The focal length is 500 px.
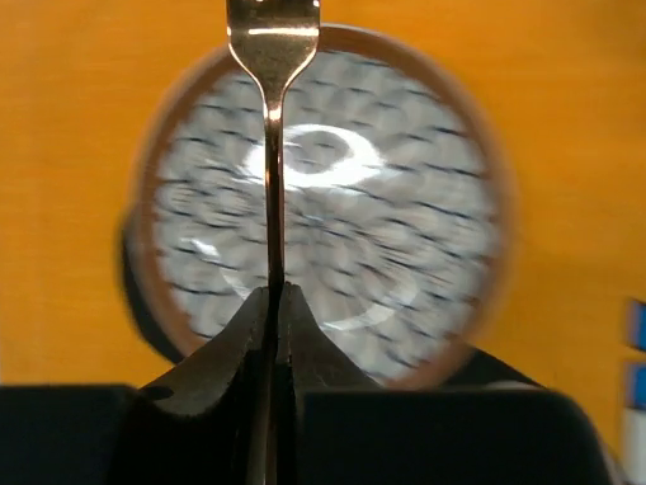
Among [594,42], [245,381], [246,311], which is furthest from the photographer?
[594,42]

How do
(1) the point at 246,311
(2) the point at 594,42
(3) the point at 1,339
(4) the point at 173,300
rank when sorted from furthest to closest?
(3) the point at 1,339, (4) the point at 173,300, (2) the point at 594,42, (1) the point at 246,311

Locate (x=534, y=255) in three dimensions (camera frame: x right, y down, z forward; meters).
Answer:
(0.110, 0.007, 0.267)

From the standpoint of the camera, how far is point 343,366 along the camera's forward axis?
88 mm

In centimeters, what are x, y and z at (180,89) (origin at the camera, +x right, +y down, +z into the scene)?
(-8.0, -8.6, 27.5)

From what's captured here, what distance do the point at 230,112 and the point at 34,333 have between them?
0.750ft

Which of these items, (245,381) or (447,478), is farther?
(245,381)

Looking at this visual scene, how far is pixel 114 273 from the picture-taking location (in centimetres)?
33.7

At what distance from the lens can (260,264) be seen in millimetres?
301

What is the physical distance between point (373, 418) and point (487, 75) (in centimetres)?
26.3

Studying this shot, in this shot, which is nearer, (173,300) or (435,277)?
(435,277)

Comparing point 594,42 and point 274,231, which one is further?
point 594,42

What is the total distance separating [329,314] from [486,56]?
0.16m

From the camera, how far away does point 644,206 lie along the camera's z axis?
252 millimetres

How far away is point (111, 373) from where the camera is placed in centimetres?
34.7

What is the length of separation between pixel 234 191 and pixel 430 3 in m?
0.15

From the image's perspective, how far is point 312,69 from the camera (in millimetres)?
269

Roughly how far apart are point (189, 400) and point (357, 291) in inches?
8.75

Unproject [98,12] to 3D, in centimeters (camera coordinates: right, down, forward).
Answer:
(-14.8, -15.2, 31.9)

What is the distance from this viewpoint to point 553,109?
0.26m

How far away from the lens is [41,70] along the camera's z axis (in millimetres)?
336

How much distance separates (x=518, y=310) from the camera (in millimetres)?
272

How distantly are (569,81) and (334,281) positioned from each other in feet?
0.52
